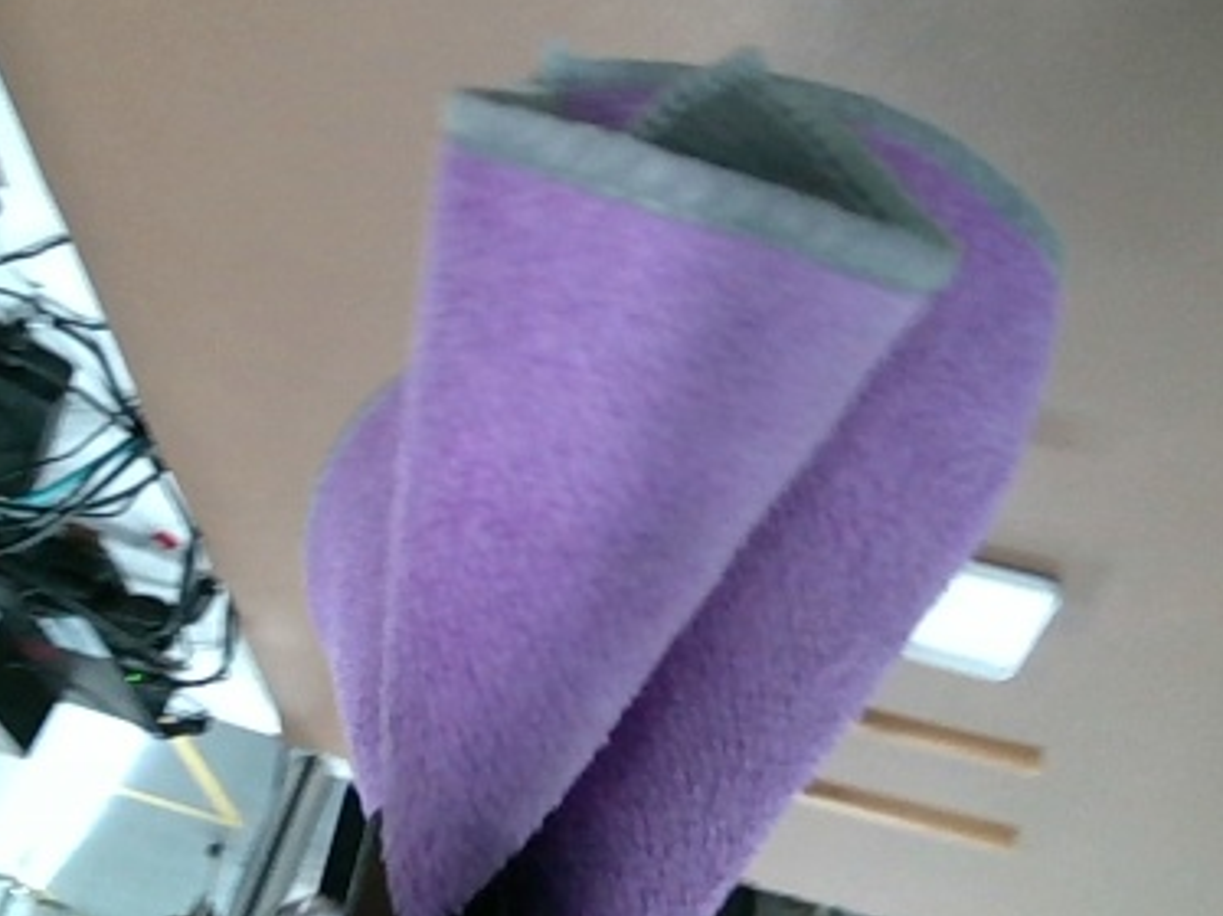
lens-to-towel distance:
5.1 inches
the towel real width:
2.7 inches
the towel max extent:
3.9 inches
